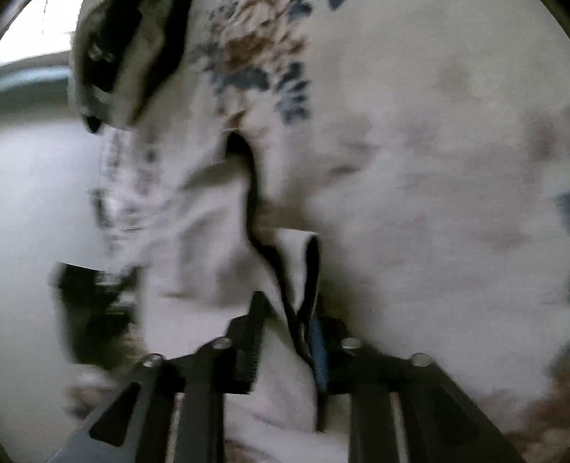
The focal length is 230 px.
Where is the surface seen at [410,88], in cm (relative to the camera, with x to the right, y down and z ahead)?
(5.9, -6.8, 8.2)

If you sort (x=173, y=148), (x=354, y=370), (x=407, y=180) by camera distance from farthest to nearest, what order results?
(x=173, y=148)
(x=407, y=180)
(x=354, y=370)

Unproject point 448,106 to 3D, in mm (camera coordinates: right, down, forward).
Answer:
(72, -56, 73)

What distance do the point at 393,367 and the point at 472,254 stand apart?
5.8cm

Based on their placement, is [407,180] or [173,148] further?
[173,148]

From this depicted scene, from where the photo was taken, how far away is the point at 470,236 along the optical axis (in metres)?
0.075

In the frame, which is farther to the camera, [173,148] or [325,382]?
[173,148]

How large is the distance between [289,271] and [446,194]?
8.6cm

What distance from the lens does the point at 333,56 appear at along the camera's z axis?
0.104m

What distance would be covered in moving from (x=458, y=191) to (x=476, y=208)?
11mm

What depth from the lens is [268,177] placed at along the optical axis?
0.466 ft

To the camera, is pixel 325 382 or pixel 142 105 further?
pixel 142 105

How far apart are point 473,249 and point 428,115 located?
62mm

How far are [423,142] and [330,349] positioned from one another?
94 millimetres

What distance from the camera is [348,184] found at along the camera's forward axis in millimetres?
110

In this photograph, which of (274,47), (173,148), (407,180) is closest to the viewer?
(407,180)

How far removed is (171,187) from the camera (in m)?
0.243

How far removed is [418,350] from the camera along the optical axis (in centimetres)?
9.0

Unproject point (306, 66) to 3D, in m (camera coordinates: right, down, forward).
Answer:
(0.014, -0.102, 0.116)

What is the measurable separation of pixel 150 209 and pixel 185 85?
0.183 m

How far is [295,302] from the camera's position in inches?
4.64

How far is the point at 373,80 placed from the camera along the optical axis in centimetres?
9.3

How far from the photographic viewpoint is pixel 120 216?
1.480 feet
